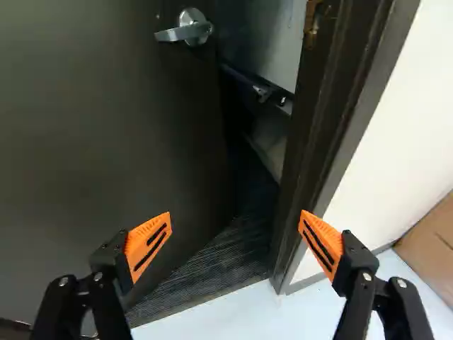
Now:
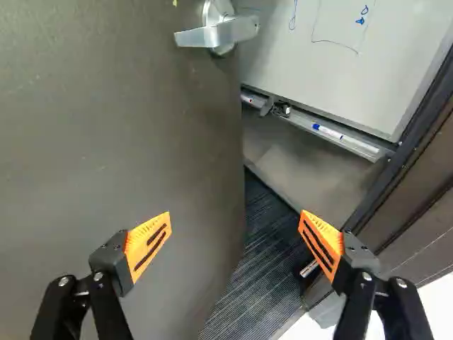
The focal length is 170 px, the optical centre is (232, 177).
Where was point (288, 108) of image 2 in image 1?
[284, 98]
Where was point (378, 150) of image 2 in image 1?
hidden
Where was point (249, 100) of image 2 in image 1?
[258, 90]
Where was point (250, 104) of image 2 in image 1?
[258, 93]
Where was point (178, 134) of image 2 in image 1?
[160, 94]
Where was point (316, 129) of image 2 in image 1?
hidden
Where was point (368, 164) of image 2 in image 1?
hidden
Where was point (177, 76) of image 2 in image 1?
[159, 58]
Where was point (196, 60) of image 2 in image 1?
[174, 49]
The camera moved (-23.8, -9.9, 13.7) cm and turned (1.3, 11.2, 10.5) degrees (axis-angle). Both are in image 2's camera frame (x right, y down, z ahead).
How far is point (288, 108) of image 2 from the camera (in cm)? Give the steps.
Same point in image 1: (284, 98)
Lens distortion: small
Without the rotation = (284, 98) rotated by (-1.3, -11.2, -10.5) degrees = (235, 100)
Shift in x = 235 - 288 = -53 px
Pixels from centre = 235 - 232 = 3 px
Depth = (focal length * move right - pixels from centre * move ahead) / shift = (170 * (-23.8) - 3 * 13.7) / (-53) = (-4046 - 41.1) / (-53) = -4087.1 / (-53) = 77.1 cm
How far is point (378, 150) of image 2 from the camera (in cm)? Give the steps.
Same point in image 1: hidden, so can't triangulate
Depth by eye: about 52.3 cm
